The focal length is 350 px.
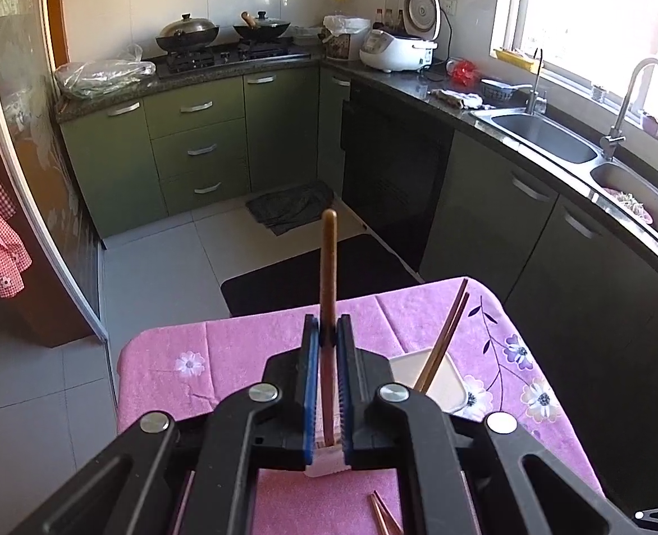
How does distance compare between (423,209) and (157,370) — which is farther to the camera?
(423,209)

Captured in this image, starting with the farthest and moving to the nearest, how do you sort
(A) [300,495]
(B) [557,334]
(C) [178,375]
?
(B) [557,334]
(C) [178,375]
(A) [300,495]

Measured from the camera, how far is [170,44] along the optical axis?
49.38 inches

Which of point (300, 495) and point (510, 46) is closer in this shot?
point (300, 495)

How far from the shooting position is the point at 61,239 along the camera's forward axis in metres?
0.99

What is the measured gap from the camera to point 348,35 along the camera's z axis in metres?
1.34

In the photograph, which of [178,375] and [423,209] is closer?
[178,375]

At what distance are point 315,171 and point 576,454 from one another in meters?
1.89

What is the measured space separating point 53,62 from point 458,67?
188.4cm

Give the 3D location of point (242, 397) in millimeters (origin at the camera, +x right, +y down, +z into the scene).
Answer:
(-21, 33, 80)

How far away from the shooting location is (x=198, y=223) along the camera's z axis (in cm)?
178.3

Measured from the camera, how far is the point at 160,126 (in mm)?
1331

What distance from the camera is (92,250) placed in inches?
54.90

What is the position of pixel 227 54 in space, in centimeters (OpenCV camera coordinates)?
(-51.1, -106.1, 144.2)

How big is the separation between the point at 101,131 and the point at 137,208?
461mm

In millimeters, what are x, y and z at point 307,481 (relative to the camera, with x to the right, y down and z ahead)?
(-23, 245, 340)

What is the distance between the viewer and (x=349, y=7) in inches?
67.85

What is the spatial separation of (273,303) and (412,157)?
809 millimetres

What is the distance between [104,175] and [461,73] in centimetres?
169.2

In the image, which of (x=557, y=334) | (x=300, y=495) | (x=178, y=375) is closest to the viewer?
(x=300, y=495)

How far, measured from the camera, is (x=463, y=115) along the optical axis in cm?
96.8

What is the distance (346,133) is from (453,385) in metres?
1.41

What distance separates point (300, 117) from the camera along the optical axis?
1672mm
